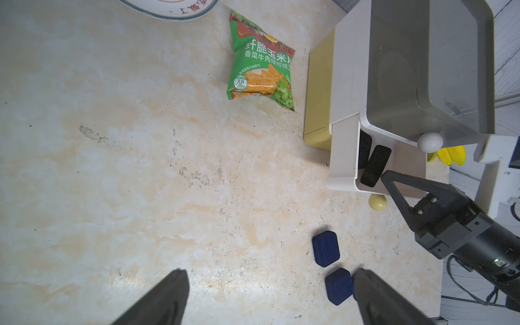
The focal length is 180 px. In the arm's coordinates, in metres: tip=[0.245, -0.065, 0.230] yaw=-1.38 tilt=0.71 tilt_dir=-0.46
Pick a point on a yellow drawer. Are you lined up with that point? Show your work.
Yellow drawer: pixel (318, 112)
Going straight down, the gripper lands at: (202, 215)
Offset right in the picture ≈ 0.198 m
Offset up in the picture ≈ 0.174 m
Picture right, in the arm's axes = (cos(yaw), sin(yaw)) = (cos(-1.38), sin(-1.38)) = (0.190, -0.982)
Picture up, in the arm's axes = (-sin(yaw), cos(yaw)) = (0.982, 0.190)
Move = offset right × picture right + offset up × picture up = 0.198 × (0.190, -0.982) + 0.174 × (0.982, 0.190) = (0.208, -0.161) m
New position = tip + move = (0.245, -0.065) + (0.208, -0.161) = (0.453, -0.226) m
Length of the move = √(0.208² + (-0.161)²) = 0.263 m
Lined up (within 0.02 m)? 0.263 ≥ 0.02, so no
